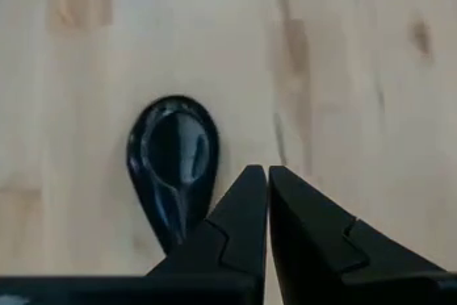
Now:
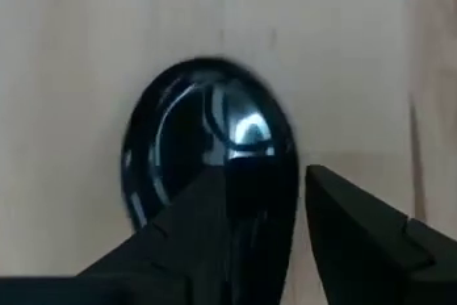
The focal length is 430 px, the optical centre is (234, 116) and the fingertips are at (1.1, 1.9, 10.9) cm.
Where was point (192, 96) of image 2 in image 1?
[164, 116]
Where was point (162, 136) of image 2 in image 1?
[149, 140]
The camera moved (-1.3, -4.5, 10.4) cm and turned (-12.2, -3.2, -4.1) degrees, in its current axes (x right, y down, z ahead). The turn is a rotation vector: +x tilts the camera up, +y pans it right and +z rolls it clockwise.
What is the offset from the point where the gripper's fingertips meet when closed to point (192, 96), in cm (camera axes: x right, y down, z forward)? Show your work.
Match in image 1: (164, 116)
Lens distortion: small
Without the rotation = (164, 116) rotated by (12.2, 3.2, 4.1) degrees = (191, 19)
Disparity in y = 19 − 96 = -77 px
Pixels from centre = 19 − 116 = -97 px
Depth = (focal length × move down − pixels from centre × move ahead) / disparity = (430 × (-4.5) − (-97) × 10.4) / (-77) = (-1935 − (-1008.8)) / (-77) = -926.2 / (-77) = 12.0 cm
Right of the camera = (x − centre x) × depth / focal length = (192 − 234) × 12.0 / 430 = -1.2 cm
Down from the camera = (y − centre y) × depth / focal length = (96 − 116) × 12.0 / 430 = -0.6 cm
Offset = (right, down, depth) − fingertips = (-1.2, -0.6, 12.0) − (1.1, 1.9, 10.9) = (-2.3, -2.5, 1.1) cm
Between the fingers? no
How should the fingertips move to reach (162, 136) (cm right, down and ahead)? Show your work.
Match in image 1: (149, 140)
Lens distortion: small
Without the rotation = (149, 140) rotated by (12.2, 3.2, 4.1) degrees = (175, 43)
Disparity in y = 43 − 136 = -93 px
Pixels from centre = 43 − 116 = -73 px
Depth = (focal length × move down − pixels from centre × move ahead) / disparity = (430 × (-4.5) − (-73) × 10.4) / (-93) = (-1935 − (-759.2)) / (-93) = -1175.8 / (-93) = 12.6 cm
Right of the camera = (x − centre x) × depth / focal length = (162 − 234) × 12.6 / 430 = -2.1 cm
Down from the camera = (y − centre y) × depth / focal length = (136 − 116) × 12.6 / 430 = 0.6 cm
Offset = (right, down, depth) − fingertips = (-2.1, 0.6, 12.6) − (1.1, 1.9, 10.9) = (-3.2, -1.3, 1.7) cm
Between the fingers? no
